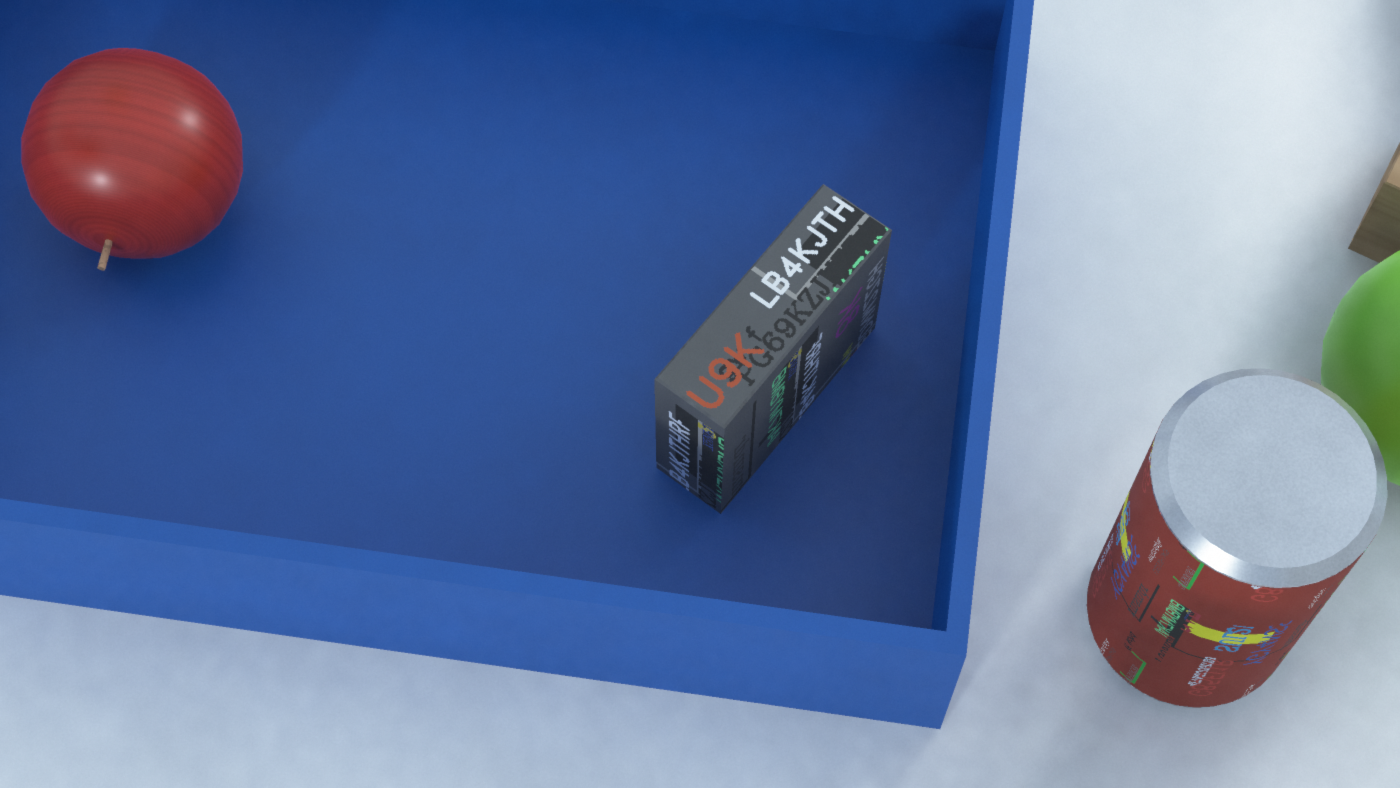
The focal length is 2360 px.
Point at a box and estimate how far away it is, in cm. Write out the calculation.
Position in the image: (770, 348)
Edges: (665, 473), (875, 219)
Size in pixels = sqrt((875 - 665)^2 + (473 - 219)^2) = 330 px
Actual size: about 10.9 cm
Distance = focal length * actual size / size in pixels = 2360 * 10.9 / 330 = 78.0 cm
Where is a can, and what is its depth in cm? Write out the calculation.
Position in the image: (1234, 535)
Edges: (1139, 469), (1322, 607)
Size in pixels = sqrt((1322 - 1139)^2 + (607 - 469)^2) = 229 px
Actual size: about 6.5 cm
Distance = focal length * actual size / size in pixels = 2360 * 6.5 / 229 = 67.0 cm
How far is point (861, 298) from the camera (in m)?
0.760
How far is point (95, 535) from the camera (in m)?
0.697
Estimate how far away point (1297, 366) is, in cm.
80.3
